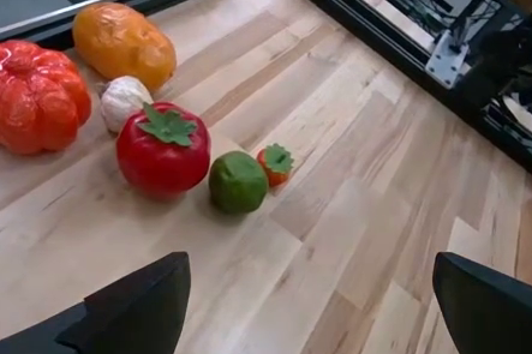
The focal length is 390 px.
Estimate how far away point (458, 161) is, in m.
0.52
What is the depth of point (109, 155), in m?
0.31
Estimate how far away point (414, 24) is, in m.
0.69
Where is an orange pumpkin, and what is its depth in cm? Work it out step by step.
Position in the image: (125, 47)
Edges: (82, 9), (163, 82)
Apparent size = √((163 − 82)² + (82 − 9)²) = 109 px
Real size ≈ 9.0 cm
Distance = focal length × real size ÷ apparent size = 390 × 9.0 ÷ 109 = 32.2 cm
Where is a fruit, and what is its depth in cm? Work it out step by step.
Position in the image: (237, 175)
Edges: (238, 151), (238, 213)
Apparent size = 213 − 151 = 62 px
Real size ≈ 4.9 cm
Distance = focal length × real size ÷ apparent size = 390 × 4.9 ÷ 62 = 30.8 cm
